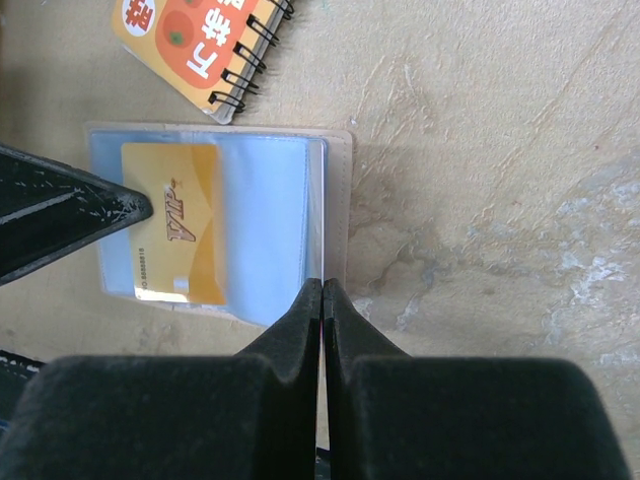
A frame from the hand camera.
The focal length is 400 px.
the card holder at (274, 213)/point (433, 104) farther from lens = card holder at (274, 213)
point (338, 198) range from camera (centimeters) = 18.5
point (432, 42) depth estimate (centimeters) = 15.8
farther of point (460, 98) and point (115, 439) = point (460, 98)
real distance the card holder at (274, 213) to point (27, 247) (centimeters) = 10.9
